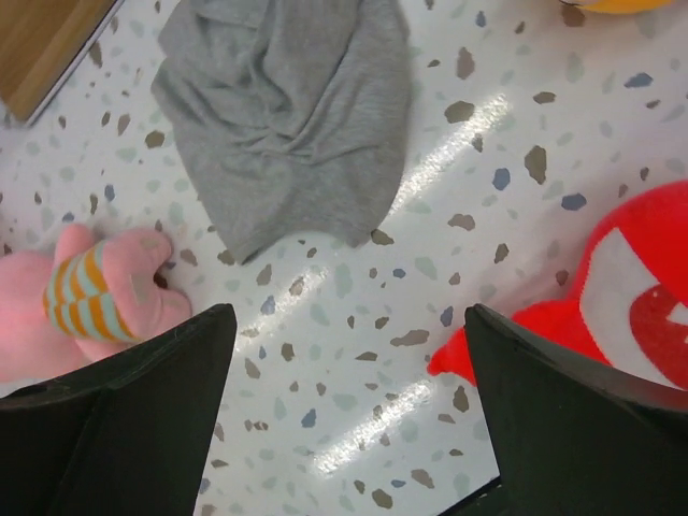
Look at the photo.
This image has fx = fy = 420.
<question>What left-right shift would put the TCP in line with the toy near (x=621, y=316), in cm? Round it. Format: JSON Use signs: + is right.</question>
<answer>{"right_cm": 14}</answer>
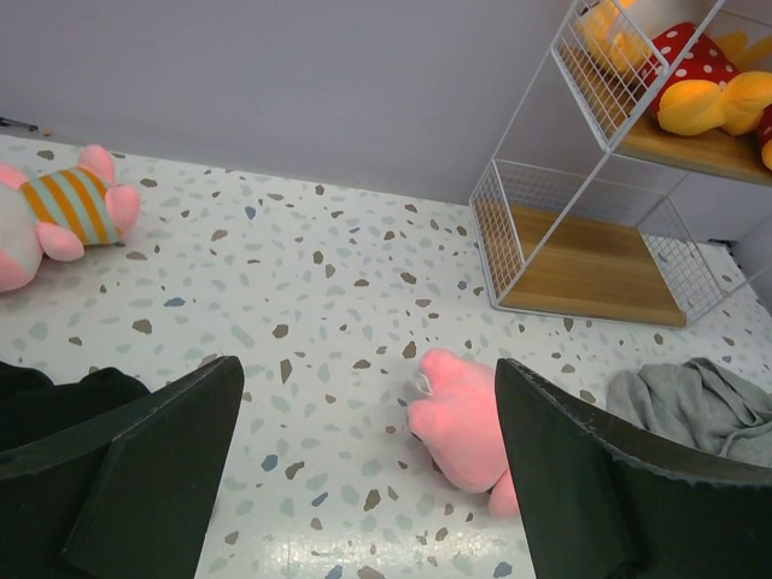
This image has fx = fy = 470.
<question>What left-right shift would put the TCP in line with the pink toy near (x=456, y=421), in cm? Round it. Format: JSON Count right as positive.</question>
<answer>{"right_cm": 6}</answer>
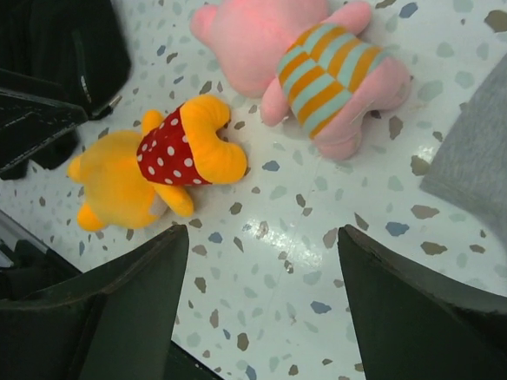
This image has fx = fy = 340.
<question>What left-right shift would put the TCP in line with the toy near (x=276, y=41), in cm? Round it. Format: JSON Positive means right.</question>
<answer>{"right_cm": 1}</answer>
